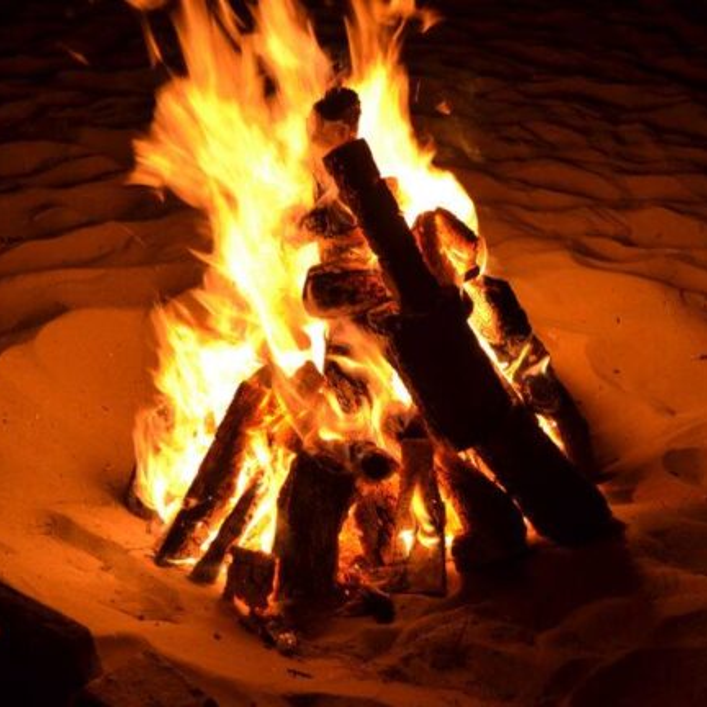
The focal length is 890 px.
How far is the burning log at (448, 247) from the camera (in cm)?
267.0
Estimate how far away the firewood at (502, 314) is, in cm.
288.5
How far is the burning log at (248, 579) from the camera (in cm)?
245.5
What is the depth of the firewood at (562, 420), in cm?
296.5
